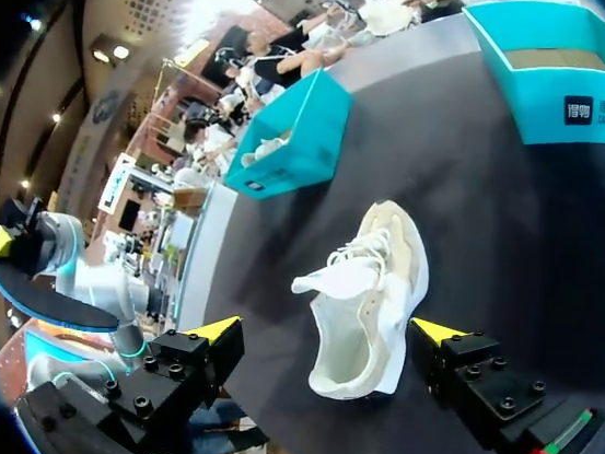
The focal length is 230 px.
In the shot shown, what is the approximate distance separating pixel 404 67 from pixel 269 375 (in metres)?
0.869

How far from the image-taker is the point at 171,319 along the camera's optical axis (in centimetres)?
121.5

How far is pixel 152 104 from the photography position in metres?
4.754

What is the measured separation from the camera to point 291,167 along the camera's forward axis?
52.2cm

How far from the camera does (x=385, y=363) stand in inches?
8.99

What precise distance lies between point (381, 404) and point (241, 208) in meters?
0.813

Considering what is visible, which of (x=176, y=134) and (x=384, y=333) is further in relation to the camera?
(x=176, y=134)

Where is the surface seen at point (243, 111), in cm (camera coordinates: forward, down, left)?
(426.6, -241.2, 127.2)

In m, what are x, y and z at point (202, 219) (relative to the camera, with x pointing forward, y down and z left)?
(1.350, -0.053, 0.626)

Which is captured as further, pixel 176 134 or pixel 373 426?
pixel 176 134

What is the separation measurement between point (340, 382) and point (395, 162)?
38.0 cm

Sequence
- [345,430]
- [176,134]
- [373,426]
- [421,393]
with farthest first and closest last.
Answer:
[176,134] → [345,430] → [373,426] → [421,393]

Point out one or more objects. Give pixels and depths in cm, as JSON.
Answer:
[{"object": "shoe", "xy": [372, 297], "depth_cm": 23.0}]

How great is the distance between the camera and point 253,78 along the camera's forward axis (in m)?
3.176

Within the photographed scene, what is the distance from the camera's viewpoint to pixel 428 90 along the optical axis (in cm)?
39.5

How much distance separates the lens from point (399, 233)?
0.923 ft

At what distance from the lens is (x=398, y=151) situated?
0.403m

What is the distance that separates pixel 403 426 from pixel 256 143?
0.891 metres
